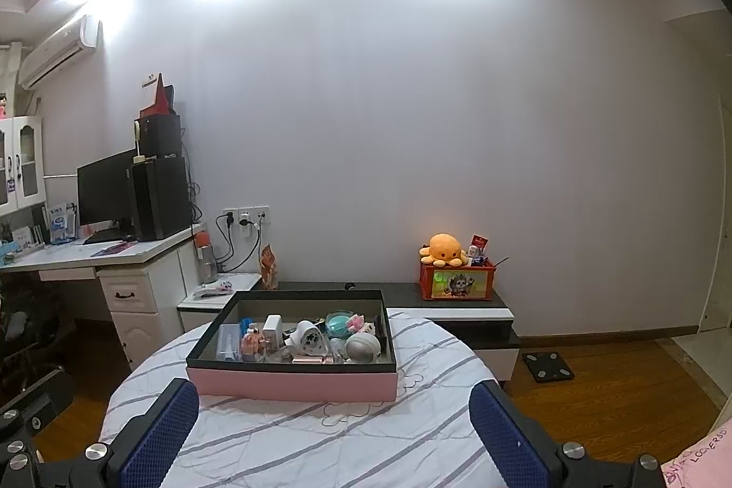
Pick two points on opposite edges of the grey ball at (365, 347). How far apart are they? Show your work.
Actual span ≈ 4.6 cm
Edge pixels: (345, 347), (380, 347)
Apparent span = 380 - 345 = 35 px
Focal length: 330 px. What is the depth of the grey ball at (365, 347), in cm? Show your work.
Distance = focal length * actual span / apparent span = 330 * 4.6 / 35 = 43.4 cm
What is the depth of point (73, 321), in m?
2.011
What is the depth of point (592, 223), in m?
1.352
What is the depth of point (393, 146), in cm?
137.4
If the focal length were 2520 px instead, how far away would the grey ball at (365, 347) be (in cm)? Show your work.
Distance = focal length * actual span / apparent span = 2520 * 4.6 / 35 = 331.2 cm
